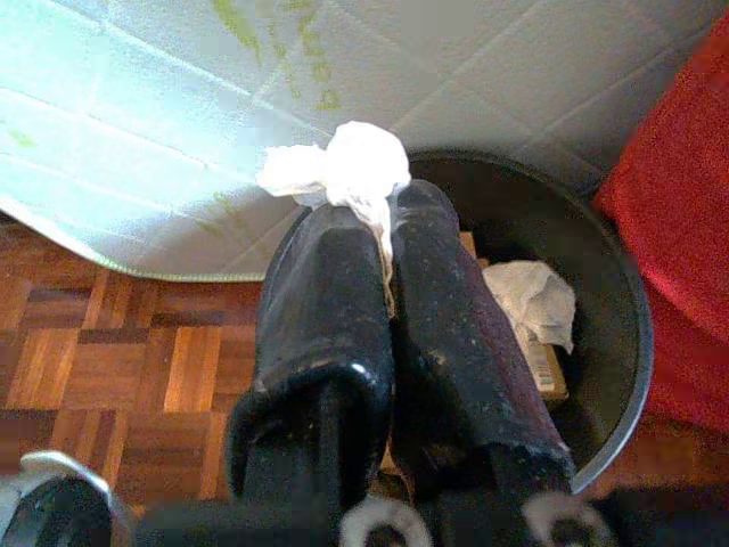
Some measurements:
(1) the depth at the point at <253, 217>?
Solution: 52.4 centimeters
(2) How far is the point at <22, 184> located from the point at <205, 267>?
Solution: 24.4 centimeters
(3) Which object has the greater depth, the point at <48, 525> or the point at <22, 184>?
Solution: the point at <22, 184>
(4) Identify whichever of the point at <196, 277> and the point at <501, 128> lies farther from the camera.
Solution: the point at <196, 277>
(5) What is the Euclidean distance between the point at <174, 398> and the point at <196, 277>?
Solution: 19.6 centimeters
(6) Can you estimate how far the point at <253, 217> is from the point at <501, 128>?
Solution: 28.4 centimeters
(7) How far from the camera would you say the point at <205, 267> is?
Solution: 66.2 centimeters
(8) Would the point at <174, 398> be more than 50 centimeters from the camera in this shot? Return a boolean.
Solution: true
